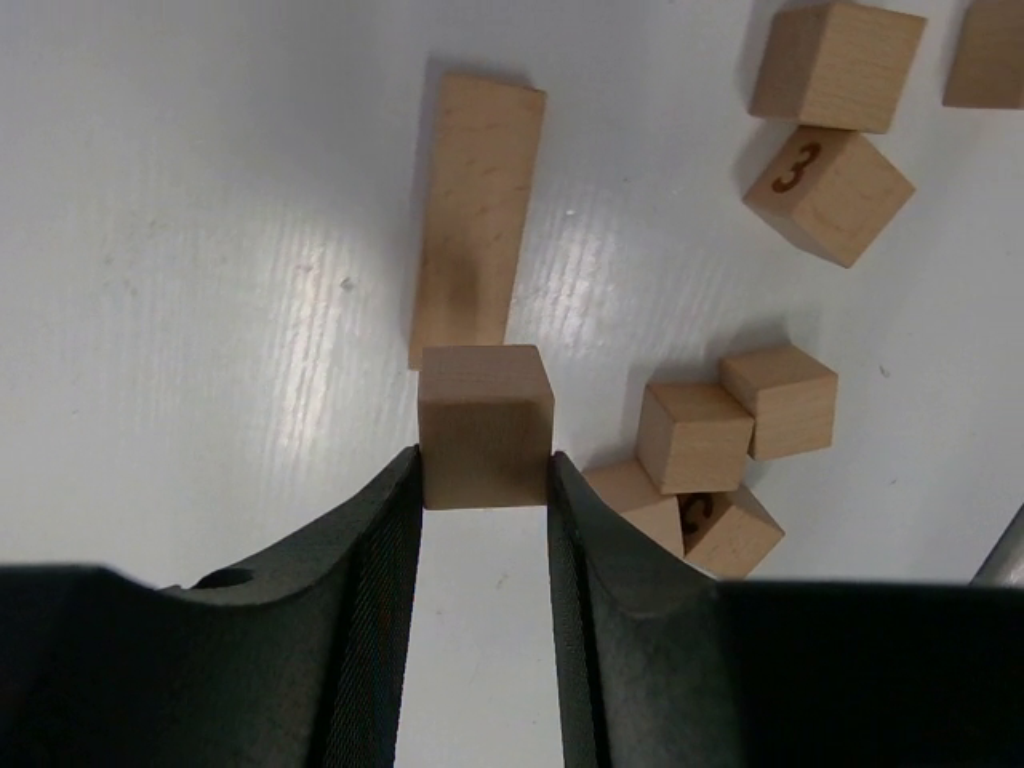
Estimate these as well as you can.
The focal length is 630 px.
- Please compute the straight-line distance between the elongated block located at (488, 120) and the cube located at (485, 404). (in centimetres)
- Just about 8.9 centimetres.
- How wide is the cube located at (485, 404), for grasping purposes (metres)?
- roughly 0.029 metres
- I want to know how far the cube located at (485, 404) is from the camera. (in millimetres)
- It's roughly 133 millimetres from the lens.
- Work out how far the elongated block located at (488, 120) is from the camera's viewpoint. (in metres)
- I'd estimate 0.175 metres.
